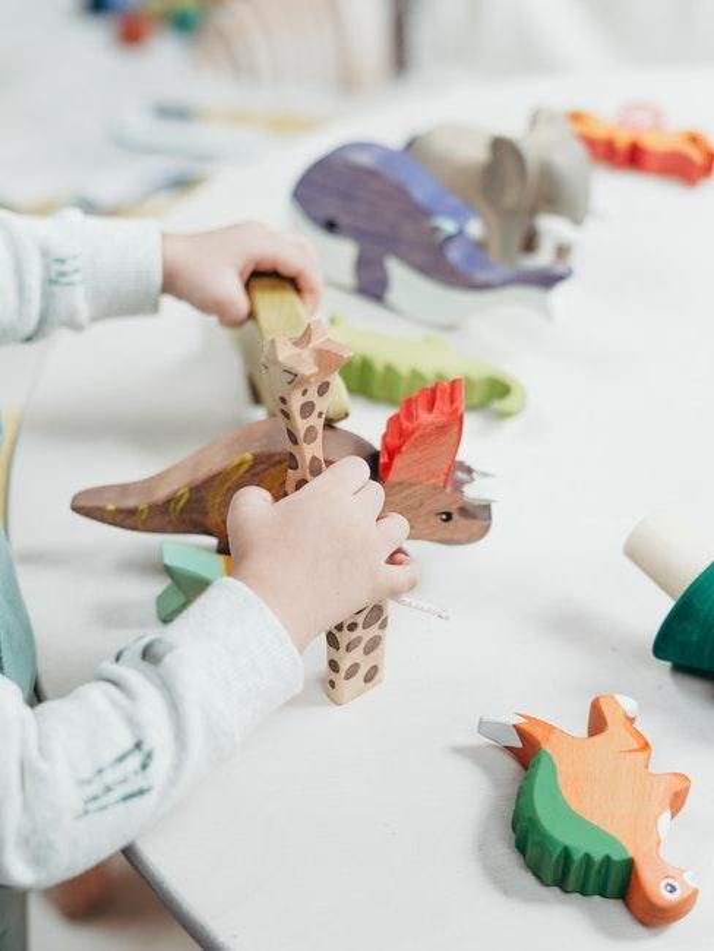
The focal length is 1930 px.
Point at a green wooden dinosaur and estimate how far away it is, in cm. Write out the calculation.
Position in the image: (420, 369)
Edge pixels: (331, 335), (524, 395)
Size in pixels = √((524 − 331)² + (395 − 335)²) = 202 px
True size ≈ 10.3 cm
Distance = focal length × true size ÷ size in pixels = 1930 × 10.3 ÷ 202 = 98.4 cm
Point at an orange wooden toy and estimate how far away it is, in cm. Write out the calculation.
Position in the image: (599, 808)
Edge pixels: (534, 717), (669, 922)
Size in pixels = √((669 − 534)² + (922 − 717)²) = 245 px
True size ≈ 9.4 cm
Distance = focal length × true size ÷ size in pixels = 1930 × 9.4 ÷ 245 = 74.0 cm
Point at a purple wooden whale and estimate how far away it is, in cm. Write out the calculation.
Position in the image: (404, 221)
Edge pixels: (307, 171), (545, 288)
Size in pixels = √((545 − 307)² + (288 − 171)²) = 265 px
True size ≈ 14.6 cm
Distance = focal length × true size ÷ size in pixels = 1930 × 14.6 ÷ 265 = 106.3 cm
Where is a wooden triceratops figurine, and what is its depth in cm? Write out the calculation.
Position in the image: (268, 458)
Edge pixels: (72, 502), (470, 467)
Size in pixels = √((470 − 72)² + (502 − 467)²) = 400 px
True size ≈ 17.2 cm
Distance = focal length × true size ÷ size in pixels = 1930 × 17.2 ÷ 400 = 83.0 cm
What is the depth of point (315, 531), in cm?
77.1
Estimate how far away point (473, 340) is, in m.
1.066
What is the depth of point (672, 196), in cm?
121.0
